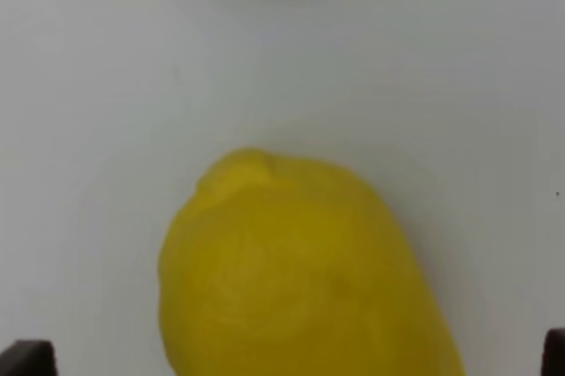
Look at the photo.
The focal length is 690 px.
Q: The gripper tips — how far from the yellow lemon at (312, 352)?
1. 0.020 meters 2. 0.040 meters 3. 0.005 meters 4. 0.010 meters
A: 1
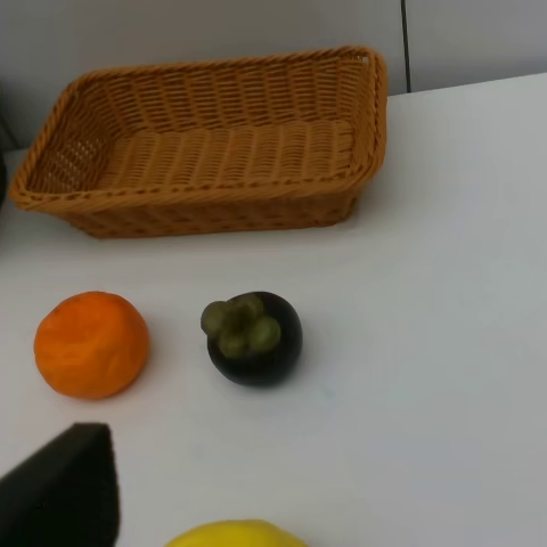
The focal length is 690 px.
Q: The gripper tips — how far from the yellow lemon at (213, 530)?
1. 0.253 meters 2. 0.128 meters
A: 1
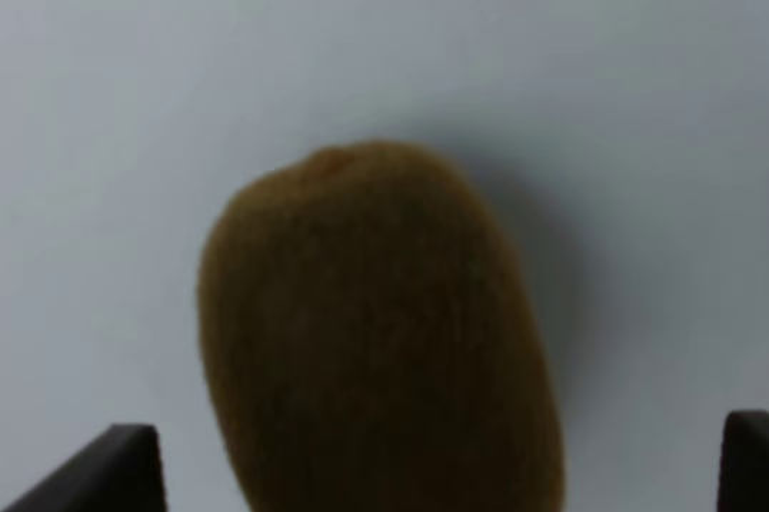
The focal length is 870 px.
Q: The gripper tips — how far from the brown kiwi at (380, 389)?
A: 0.012 meters
